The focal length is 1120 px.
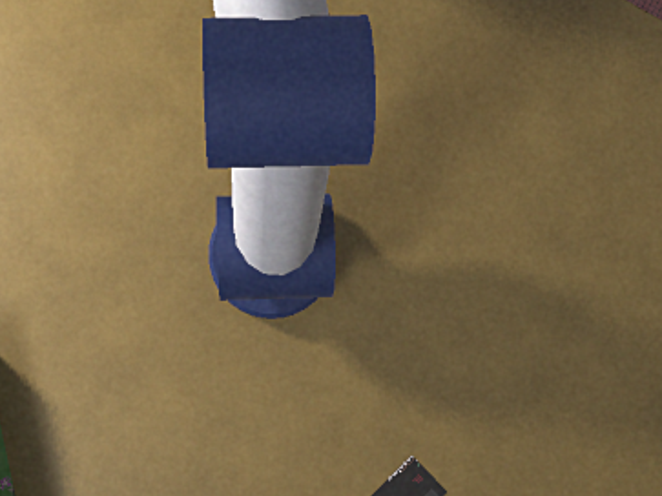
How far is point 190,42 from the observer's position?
1192 millimetres

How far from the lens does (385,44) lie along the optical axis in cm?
120.9

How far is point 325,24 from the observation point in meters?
0.722

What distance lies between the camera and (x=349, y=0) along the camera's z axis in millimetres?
1211

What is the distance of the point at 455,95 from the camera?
3.969ft

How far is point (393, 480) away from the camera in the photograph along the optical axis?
1163mm

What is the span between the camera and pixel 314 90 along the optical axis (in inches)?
27.65
